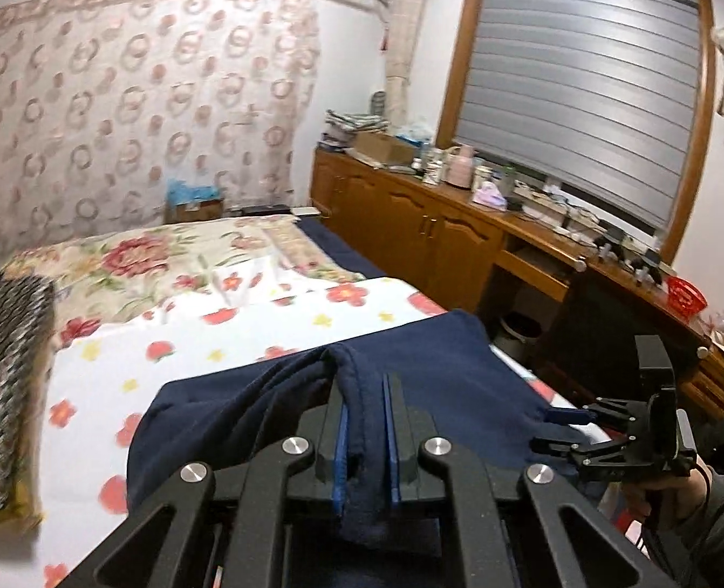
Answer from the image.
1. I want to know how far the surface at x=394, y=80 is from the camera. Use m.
approximately 1.817 m
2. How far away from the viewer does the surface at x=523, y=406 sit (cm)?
approximately 32.3 cm
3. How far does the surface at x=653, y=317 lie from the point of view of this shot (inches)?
approximately 21.9 in
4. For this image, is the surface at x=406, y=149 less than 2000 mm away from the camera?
yep
